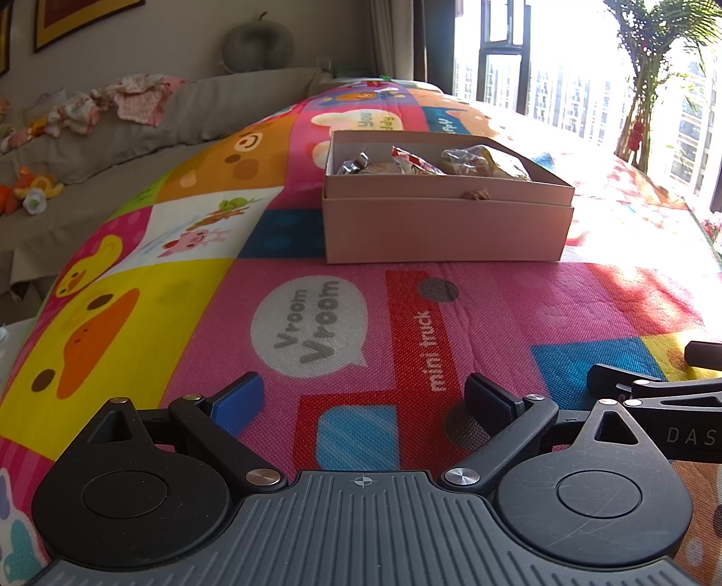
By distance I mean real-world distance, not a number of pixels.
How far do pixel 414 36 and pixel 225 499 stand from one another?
54.39 inches

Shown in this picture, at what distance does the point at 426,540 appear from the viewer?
0.045 meters

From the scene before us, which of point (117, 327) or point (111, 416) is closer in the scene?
point (111, 416)

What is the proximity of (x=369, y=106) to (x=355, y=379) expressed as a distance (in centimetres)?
48.5

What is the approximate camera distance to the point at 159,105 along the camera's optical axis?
1032 millimetres

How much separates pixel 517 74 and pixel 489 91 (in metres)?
0.516

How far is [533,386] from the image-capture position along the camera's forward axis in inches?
6.19

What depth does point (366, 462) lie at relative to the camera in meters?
0.128

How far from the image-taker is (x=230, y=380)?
161 millimetres

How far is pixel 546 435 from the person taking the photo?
0.083m

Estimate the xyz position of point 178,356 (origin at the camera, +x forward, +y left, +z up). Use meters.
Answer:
(0.171, 0.104, -0.034)

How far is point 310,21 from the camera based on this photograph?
116.5 cm

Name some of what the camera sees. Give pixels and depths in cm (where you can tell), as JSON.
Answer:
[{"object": "open cardboard box", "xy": [446, 230], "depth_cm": 23.6}, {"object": "clear bag", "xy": [478, 160]}, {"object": "play mat", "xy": [149, 315], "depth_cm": 19.7}, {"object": "crinkled silver wrapper", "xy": [354, 162]}]

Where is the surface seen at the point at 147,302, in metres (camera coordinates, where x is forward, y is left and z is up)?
(0.209, 0.154, -0.004)

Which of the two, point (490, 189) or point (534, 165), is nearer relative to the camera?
point (490, 189)

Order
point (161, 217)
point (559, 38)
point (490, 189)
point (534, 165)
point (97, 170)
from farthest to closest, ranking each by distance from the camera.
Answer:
point (559, 38) → point (97, 170) → point (161, 217) → point (534, 165) → point (490, 189)

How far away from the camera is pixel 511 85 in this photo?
2566 millimetres

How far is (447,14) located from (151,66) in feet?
4.380
